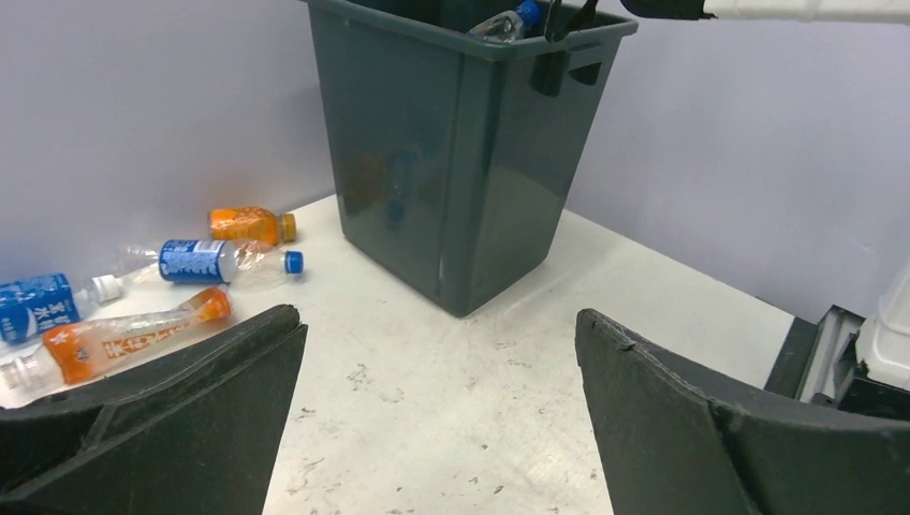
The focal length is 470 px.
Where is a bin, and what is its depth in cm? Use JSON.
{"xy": [459, 113], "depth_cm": 43.1}
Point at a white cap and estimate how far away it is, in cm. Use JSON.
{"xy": [105, 283], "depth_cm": 56.7}
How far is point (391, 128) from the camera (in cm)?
51.1
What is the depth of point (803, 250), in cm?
67.6
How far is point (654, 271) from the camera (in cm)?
72.4
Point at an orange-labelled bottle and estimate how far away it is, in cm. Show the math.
Pixel: (235, 222)
Endpoints: (210, 220), (295, 229)
Size in the image = sqrt((295 - 210)**2 + (229 - 220)**2) = 85 px
True size ~ 11.5 cm
Distance = focal length * true size / size in the image = 470 * 11.5 / 85 = 63.6 cm
